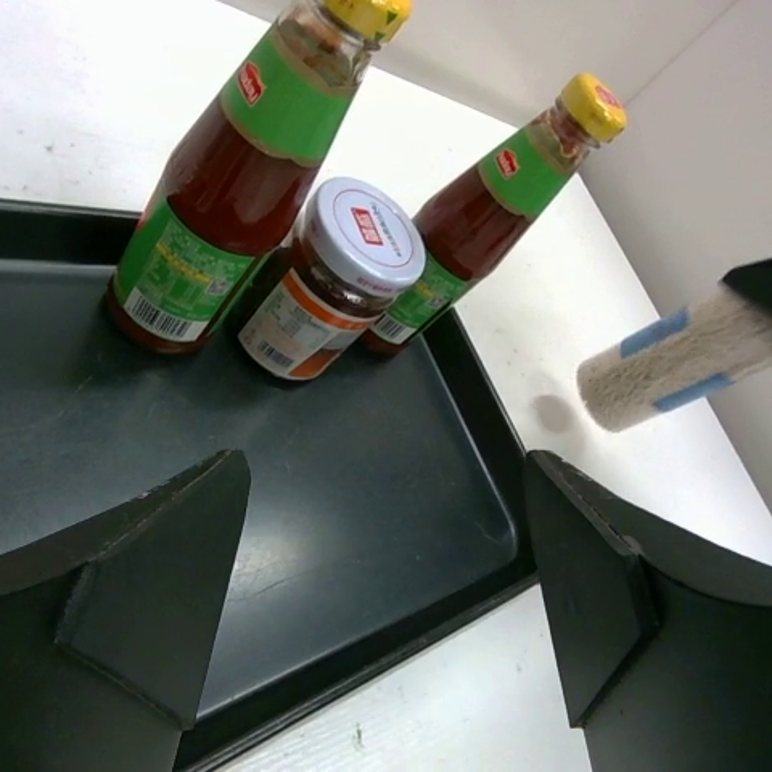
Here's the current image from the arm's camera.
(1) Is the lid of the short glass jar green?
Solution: No, the lid of the short glass jar is white.
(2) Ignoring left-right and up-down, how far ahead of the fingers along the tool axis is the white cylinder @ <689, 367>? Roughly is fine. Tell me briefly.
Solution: Still 17cm.
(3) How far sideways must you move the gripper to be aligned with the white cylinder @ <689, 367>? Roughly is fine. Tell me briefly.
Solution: For the white cylinder @ <689, 367>: 18cm to the right.
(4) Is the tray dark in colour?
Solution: Yes, the tray is dark in colour.
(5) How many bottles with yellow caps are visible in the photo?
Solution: Two bottles
